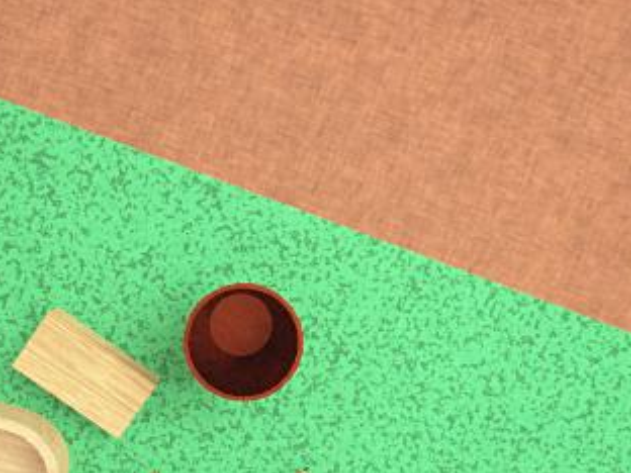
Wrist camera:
Q1. Tell me how far into the scene the block at pixel (85, 370) sits, measured from the camera. Answer in cm. Format: JSON
A1. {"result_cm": 43.8}

Q2. what is distance of the cup at pixel (243, 342) to the camera
Answer in cm. Format: JSON
A2. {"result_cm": 47.2}

Q3. i need the depth for pixel (116, 116)
Answer in cm. Format: JSON
A3. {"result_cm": 132.2}

